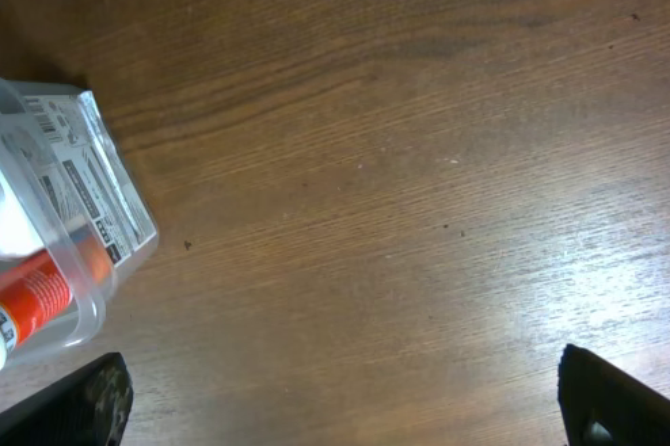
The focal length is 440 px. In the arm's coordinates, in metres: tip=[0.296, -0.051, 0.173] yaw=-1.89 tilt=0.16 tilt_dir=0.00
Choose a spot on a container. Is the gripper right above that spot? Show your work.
Container: pixel (37, 118)
Spot straight below the gripper: (343, 191)
Offset right in the image ≈ -0.141 m
Offset up in the image ≈ 0.048 m
Image right, in the arm's axes = (cos(yaw), sin(yaw)) = (cos(-1.89), sin(-1.89)) = (-0.314, -0.949)
Image up, in the arm's axes = (-sin(yaw), cos(yaw)) = (0.949, -0.314)
Move = offset right × image right + offset up × image up = -0.141 × (-0.314, -0.949) + 0.048 × (0.949, -0.314) = (0.090, 0.119) m
New position = tip + move = (0.296, -0.051) + (0.090, 0.119) = (0.386, 0.068) m
Distance to move = √(0.090² + 0.119²) = 0.149 m
Lined up (within 0.02 m)? 0.149 ≥ 0.02, so no
